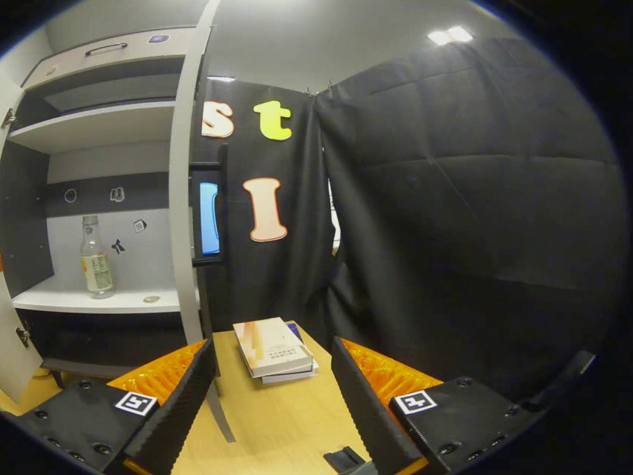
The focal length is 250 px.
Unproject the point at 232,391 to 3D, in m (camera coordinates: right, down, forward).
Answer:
(-0.206, 0.481, 0.486)

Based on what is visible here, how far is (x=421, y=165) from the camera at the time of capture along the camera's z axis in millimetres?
693

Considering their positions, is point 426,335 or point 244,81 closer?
point 426,335

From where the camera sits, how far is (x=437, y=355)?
2.081 feet

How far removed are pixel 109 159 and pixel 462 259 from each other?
106.9cm

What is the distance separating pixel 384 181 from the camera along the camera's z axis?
82.8 centimetres

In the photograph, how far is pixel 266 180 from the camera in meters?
0.995

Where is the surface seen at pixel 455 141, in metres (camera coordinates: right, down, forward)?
(0.437, -0.325, 0.579)

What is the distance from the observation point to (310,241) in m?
1.111

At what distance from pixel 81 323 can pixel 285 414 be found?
0.718 metres

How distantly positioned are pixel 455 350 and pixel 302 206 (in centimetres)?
91.7

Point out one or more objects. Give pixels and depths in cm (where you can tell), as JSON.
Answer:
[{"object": "wooden table", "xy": [271, 431]}, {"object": "bottle", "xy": [95, 258], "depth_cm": 30.2}]

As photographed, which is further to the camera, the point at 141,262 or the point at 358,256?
the point at 358,256

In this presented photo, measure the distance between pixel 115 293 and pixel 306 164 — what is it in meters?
0.992

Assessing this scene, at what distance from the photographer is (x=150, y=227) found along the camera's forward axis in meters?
0.549

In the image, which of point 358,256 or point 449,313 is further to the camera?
point 358,256

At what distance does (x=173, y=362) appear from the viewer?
9.2 cm

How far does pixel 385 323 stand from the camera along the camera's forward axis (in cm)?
82.9
